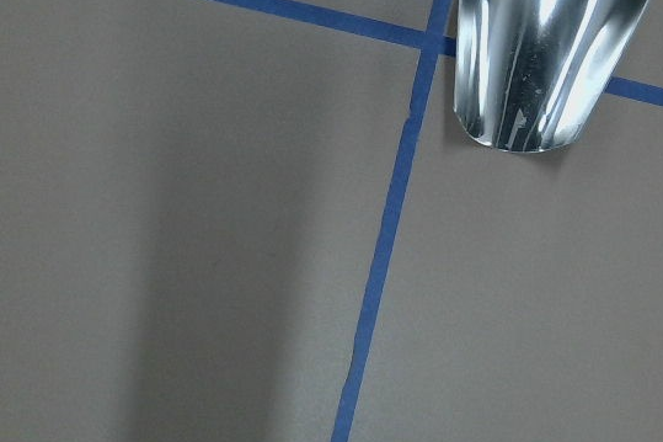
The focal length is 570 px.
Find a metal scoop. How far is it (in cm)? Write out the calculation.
Pixel: (520, 101)
Edge pixels: (459, 27), (630, 36)
Apparent size = √((630 - 459)² + (36 - 27)²) = 171 px
Real size ≈ 8.9 cm
Depth = focal length · real size / apparent size = 570 · 8.9 / 171 = 29.7 cm
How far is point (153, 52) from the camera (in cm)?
31.7
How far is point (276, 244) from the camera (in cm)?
32.8
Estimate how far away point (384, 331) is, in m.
0.33
